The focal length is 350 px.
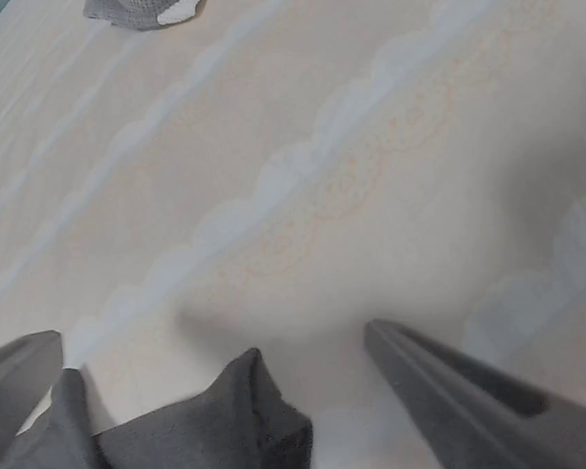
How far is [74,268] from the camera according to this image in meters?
0.16

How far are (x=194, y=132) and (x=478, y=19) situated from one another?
0.390 feet

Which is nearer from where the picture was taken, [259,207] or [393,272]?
[393,272]

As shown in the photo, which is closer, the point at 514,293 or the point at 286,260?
the point at 514,293

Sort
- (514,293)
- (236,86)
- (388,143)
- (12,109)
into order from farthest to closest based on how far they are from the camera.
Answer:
(12,109) > (236,86) > (388,143) > (514,293)

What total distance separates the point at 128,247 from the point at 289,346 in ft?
0.27

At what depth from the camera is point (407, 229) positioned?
10.1 cm

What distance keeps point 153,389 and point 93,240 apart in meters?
0.08

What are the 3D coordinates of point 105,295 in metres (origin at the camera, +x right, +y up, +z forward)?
(-0.080, -0.029, 0.143)

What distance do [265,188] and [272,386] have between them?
6.3cm

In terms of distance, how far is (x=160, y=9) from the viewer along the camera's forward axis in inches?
6.53

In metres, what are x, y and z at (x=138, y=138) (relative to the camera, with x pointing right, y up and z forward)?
(-0.077, 0.047, 0.162)

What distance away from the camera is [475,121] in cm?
9.9

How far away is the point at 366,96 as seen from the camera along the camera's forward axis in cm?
11.5

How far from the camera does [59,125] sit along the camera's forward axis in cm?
20.8

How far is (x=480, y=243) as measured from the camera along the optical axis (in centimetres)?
9.2

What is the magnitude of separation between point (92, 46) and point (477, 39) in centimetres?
26.3

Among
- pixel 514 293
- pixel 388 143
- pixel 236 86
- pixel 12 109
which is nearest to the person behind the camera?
pixel 514 293

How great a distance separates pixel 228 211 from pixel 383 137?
59mm

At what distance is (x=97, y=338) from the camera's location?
0.14 meters

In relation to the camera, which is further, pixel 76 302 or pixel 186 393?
pixel 76 302

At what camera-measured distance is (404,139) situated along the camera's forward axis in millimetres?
107

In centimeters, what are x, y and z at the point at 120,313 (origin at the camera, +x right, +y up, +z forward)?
(-6.9, -3.5, 13.6)
